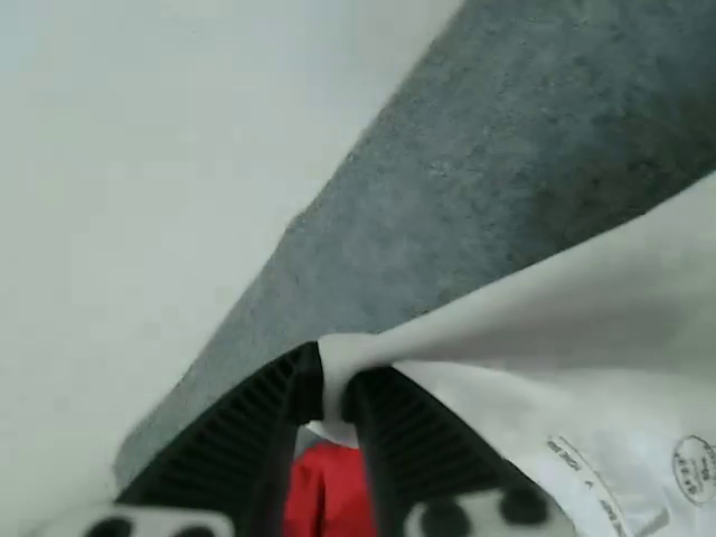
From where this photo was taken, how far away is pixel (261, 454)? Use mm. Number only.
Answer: 93
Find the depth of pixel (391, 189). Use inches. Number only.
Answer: 16.8
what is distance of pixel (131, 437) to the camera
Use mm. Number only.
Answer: 586
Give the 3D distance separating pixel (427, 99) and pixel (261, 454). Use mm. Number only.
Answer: 382
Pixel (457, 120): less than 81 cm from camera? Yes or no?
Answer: yes
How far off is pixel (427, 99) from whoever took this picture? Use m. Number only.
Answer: 0.423
